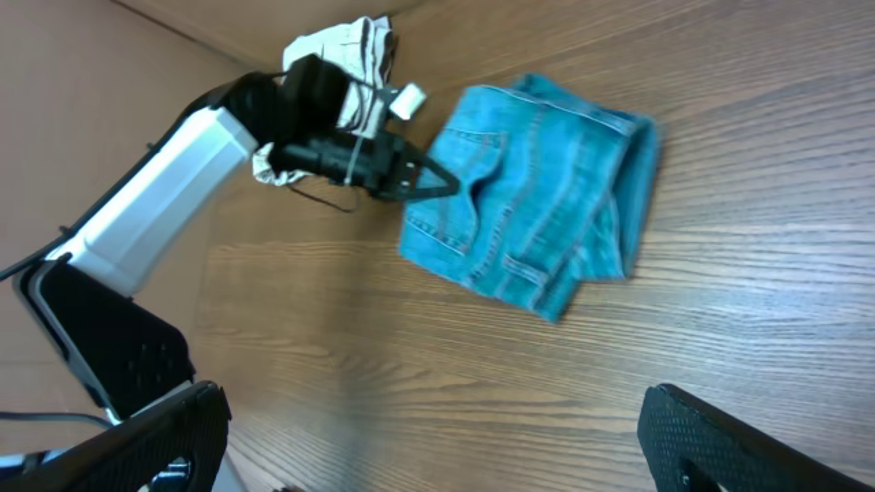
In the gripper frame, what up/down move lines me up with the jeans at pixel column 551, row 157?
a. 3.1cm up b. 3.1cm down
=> b
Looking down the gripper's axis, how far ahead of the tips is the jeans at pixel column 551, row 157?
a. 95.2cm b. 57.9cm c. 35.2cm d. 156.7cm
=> c
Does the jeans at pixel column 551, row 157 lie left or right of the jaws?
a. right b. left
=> a
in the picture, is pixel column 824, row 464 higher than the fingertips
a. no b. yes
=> a
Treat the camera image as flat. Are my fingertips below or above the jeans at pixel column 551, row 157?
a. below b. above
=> a
